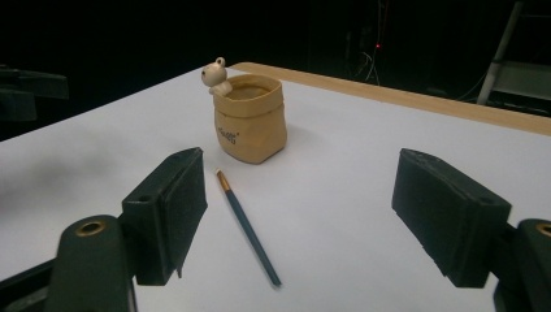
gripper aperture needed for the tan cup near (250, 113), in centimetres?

7.5 centimetres

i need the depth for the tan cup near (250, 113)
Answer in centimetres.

27.6 centimetres

